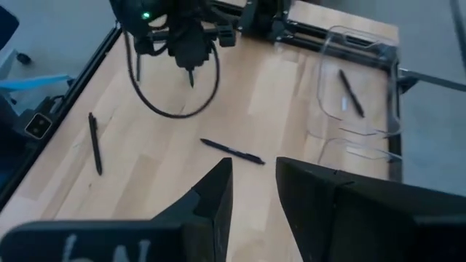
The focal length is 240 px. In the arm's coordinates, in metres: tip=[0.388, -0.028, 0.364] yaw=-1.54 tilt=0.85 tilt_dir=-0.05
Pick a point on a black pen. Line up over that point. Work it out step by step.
Black pen: at (245, 156)
Going straight down, the gripper lands at: (219, 233)
Gap right in the picture ≈ 0.050 m
Gap up in the picture ≈ 0.151 m
Picture right, in the arm's axes = (cos(yaw), sin(yaw)) = (cos(-1.54), sin(-1.54)) = (0.031, -1.000)
Picture up, in the arm's axes = (-sin(yaw), cos(yaw)) = (1.000, 0.031)
Move = gap right × picture right + gap up × picture up = 0.050 × (0.031, -1.000) + 0.151 × (1.000, 0.031) = (0.153, -0.045) m
New position = tip + move = (0.388, -0.028) + (0.153, -0.045) = (0.541, -0.073) m
Length of the move = √(0.153² + (-0.045)²) = 0.159 m
Already lined up (within 0.02 m)? 0.159 ≥ 0.02, so no
